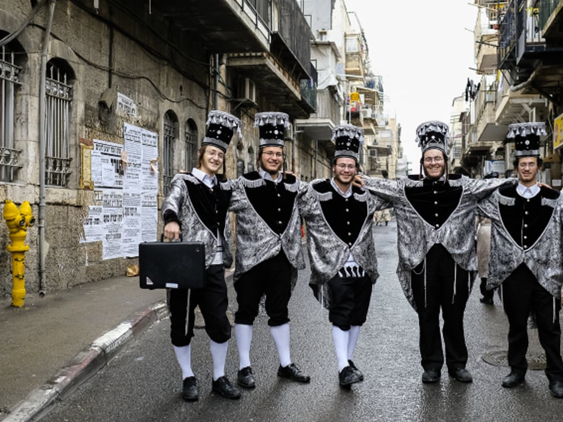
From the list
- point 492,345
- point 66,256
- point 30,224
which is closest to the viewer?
point 492,345

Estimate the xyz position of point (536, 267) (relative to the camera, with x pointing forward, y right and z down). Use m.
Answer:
(4.83, 1.90, 0.42)

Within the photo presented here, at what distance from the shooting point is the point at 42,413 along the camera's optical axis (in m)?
4.32

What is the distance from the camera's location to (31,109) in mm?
8629

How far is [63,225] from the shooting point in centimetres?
944

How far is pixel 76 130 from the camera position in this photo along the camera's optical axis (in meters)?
9.81

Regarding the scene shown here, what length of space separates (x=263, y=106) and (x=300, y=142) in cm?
861

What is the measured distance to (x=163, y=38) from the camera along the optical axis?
42.7 feet

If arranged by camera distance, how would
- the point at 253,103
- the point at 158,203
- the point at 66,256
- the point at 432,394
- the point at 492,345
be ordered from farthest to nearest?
the point at 253,103 → the point at 158,203 → the point at 66,256 → the point at 492,345 → the point at 432,394

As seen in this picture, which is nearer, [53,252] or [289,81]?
[53,252]

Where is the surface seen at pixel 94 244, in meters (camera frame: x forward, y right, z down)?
(10.42, -2.96, 0.53)

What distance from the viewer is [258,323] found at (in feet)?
24.6

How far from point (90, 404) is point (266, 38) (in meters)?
12.7

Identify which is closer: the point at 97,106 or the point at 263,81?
the point at 97,106

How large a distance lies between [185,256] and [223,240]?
600mm

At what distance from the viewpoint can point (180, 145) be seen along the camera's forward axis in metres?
14.4

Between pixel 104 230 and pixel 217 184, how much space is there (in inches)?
250

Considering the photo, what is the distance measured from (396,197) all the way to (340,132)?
0.68m

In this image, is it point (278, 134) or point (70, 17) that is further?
point (70, 17)

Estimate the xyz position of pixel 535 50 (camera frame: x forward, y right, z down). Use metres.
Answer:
(15.47, 6.05, -3.82)

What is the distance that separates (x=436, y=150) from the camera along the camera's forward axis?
5041 millimetres

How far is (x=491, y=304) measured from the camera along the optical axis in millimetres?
8955

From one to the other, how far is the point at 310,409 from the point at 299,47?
1912cm
